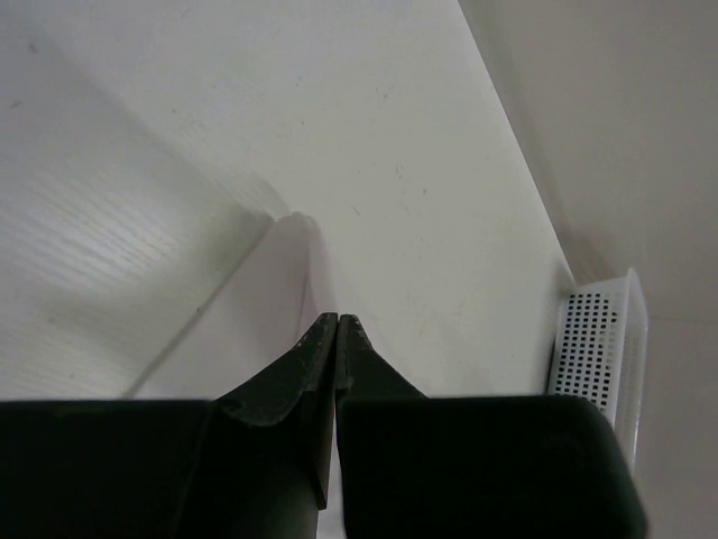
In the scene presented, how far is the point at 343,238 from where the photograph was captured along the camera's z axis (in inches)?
12.54

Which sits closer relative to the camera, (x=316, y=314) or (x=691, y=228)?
(x=316, y=314)

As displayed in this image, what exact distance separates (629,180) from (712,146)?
9.9 cm

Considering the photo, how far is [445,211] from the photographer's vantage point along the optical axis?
0.430m

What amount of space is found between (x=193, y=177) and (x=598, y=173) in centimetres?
58.1

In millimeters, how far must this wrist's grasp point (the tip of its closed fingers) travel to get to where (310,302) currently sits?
148

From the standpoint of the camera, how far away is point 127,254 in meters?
0.205

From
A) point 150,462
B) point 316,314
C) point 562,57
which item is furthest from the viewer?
point 562,57

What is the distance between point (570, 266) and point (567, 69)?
39.5 centimetres

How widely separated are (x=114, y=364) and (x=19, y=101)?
11.6 cm

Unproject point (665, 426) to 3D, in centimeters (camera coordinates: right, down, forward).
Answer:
(55.9, 26.6, 76.7)

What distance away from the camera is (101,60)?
193mm

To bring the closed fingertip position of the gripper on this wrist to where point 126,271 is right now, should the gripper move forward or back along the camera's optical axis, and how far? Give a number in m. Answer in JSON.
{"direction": "forward", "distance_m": 0.055}

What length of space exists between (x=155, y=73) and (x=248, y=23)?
71mm

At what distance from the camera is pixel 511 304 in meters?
0.571

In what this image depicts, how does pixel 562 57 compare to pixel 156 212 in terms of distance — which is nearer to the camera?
pixel 156 212

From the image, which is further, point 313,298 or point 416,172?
point 416,172

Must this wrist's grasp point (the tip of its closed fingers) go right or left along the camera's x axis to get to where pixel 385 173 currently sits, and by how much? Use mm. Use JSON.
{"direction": "right", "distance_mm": 33}

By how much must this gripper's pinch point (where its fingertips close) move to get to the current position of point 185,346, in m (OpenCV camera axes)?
(-0.082, 0.020, 0.079)

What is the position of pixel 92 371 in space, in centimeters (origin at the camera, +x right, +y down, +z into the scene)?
(-11.6, 4.3, 19.5)

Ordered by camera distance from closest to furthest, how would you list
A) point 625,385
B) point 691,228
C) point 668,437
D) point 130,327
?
point 130,327, point 691,228, point 668,437, point 625,385

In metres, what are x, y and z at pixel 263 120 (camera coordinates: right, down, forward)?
(-0.052, -0.093, 0.261)

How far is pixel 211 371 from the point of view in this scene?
9.47 inches

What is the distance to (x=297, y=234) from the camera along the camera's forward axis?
285 millimetres

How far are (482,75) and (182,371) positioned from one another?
44.3 centimetres

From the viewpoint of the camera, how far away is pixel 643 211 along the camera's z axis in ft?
2.087

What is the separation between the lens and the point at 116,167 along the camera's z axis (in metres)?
0.199
